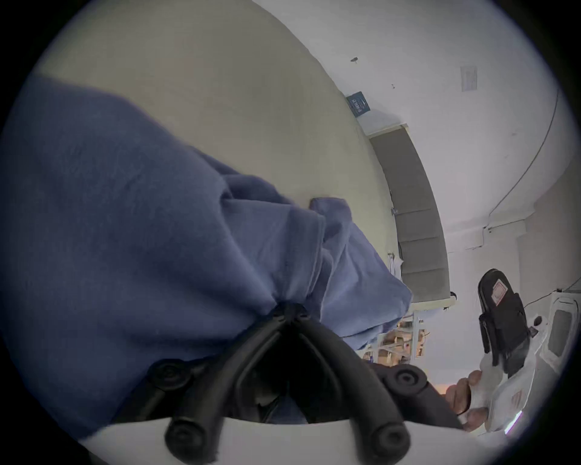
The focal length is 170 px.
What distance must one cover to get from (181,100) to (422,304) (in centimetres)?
103.8

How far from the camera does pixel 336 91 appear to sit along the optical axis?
1.813 feet

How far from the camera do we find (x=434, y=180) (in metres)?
1.22

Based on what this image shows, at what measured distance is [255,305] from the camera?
93mm

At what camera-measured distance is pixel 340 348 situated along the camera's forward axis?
0.06 metres

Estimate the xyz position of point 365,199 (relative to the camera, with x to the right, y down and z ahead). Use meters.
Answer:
(0.186, -0.083, 0.395)

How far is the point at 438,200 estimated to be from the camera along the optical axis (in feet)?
3.90

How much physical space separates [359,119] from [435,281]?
3.677 ft

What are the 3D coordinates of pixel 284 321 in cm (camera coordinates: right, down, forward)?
(-0.3, 4.8, 8.5)

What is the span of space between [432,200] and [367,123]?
0.70 m

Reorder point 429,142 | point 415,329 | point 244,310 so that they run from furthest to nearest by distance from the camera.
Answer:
point 429,142 → point 415,329 → point 244,310

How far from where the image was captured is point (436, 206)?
71.5cm

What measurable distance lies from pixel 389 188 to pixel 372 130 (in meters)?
0.54

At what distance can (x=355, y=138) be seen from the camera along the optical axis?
0.51 meters

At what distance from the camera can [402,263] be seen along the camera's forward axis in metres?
0.76

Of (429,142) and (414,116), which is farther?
(429,142)

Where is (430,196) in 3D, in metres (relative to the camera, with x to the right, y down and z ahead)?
(0.784, -0.205, 0.740)

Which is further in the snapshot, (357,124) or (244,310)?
(357,124)

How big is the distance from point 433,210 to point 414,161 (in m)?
0.34

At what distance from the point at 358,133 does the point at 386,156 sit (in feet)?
1.58

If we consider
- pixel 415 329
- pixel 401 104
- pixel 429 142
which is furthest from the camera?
pixel 429 142

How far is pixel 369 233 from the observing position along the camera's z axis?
0.37m

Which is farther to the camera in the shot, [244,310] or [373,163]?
[373,163]
